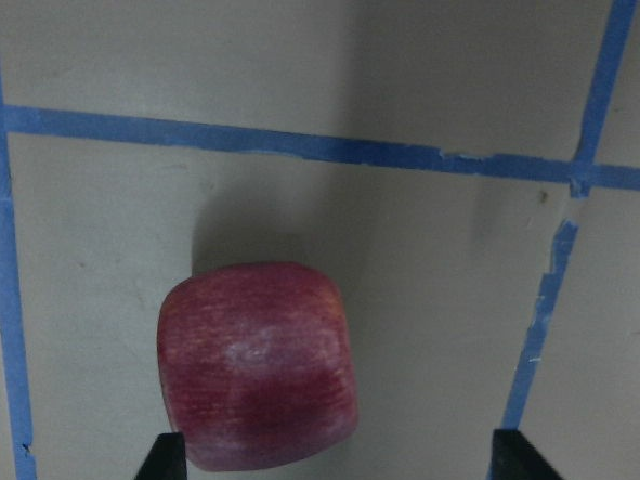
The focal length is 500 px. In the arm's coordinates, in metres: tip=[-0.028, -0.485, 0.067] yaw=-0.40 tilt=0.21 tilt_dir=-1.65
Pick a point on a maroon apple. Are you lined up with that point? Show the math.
Maroon apple: at (256, 371)
Where the gripper would land: (331, 423)
Gap right in the picture ≈ -0.025 m
Gap up in the picture ≈ 0.022 m
Picture right, in the arm's axes = (cos(yaw), sin(yaw)) = (cos(-0.40), sin(-0.40)) = (0.921, -0.389)
Picture up, in the arm's axes = (-sin(yaw), cos(yaw)) = (0.389, 0.921)
Move = gap right × picture right + gap up × picture up = -0.025 × (0.921, -0.389) + 0.022 × (0.389, 0.921) = (-0.014, 0.030) m
Target = tip + move = (-0.028, -0.485) + (-0.014, 0.030) = (-0.042, -0.455) m
Length of the move = √((-0.014)² + 0.030²) = 0.033 m
Lined up (within 0.02 m)? 0.033 ≥ 0.02, so no
